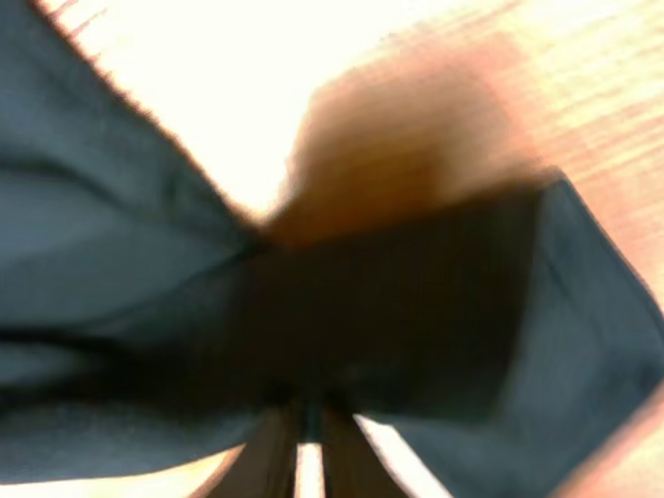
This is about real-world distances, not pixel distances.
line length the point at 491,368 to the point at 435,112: 11 centimetres.
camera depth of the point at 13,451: 20 centimetres.
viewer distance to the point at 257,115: 17 centimetres.
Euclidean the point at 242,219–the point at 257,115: 4 centimetres.
